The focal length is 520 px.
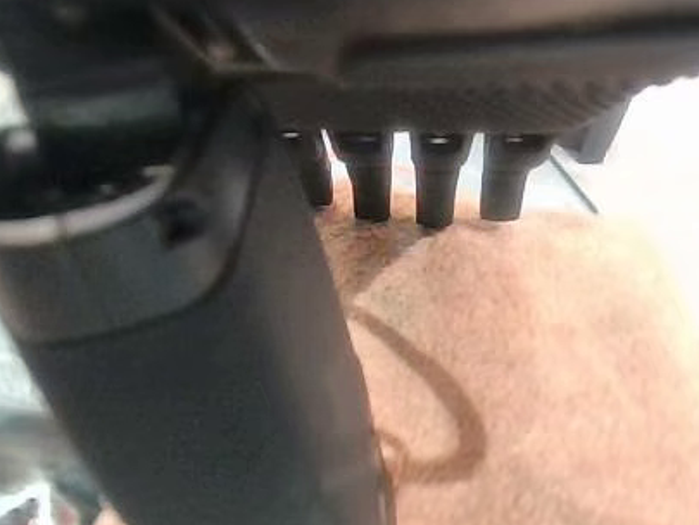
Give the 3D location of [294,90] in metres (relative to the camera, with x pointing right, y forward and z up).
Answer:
(-0.007, 0.070, 0.023)

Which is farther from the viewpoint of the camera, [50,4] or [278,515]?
[278,515]

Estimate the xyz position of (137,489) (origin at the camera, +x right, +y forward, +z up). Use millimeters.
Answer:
(-27, 71, -29)

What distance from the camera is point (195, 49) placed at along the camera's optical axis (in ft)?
0.20

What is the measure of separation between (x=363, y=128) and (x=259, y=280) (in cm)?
3.3

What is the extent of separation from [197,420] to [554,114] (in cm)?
6.7

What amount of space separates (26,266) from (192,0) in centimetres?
3.2

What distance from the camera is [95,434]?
6.7 cm

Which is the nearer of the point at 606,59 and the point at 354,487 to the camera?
the point at 606,59

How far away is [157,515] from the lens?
0.07m

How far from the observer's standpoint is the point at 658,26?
0.181 ft

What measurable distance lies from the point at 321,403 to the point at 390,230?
0.360 ft

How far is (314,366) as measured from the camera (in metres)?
0.08

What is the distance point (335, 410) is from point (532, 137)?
0.07 metres

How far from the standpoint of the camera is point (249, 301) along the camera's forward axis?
0.212 ft

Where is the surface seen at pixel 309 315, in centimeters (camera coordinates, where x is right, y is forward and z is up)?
(-0.5, 7.5, -0.7)

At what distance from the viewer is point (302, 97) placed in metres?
0.07

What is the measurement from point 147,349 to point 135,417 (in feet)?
0.03

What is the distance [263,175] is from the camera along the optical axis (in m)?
0.06

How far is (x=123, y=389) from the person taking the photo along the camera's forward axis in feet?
0.21

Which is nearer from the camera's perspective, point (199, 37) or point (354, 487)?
point (199, 37)
